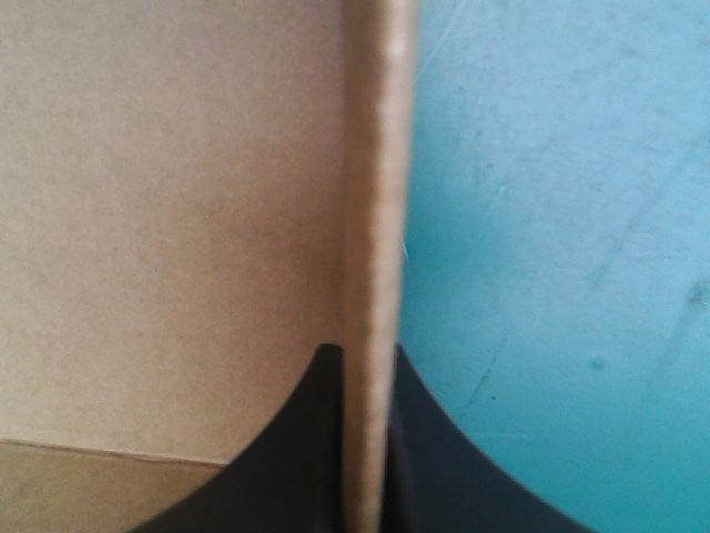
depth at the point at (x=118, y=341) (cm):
19
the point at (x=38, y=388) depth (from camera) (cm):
20
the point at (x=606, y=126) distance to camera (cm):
17
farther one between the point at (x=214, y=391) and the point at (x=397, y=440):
point at (x=214, y=391)
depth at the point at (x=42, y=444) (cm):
20
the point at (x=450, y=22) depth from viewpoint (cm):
16
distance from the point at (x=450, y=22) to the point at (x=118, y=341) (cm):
15
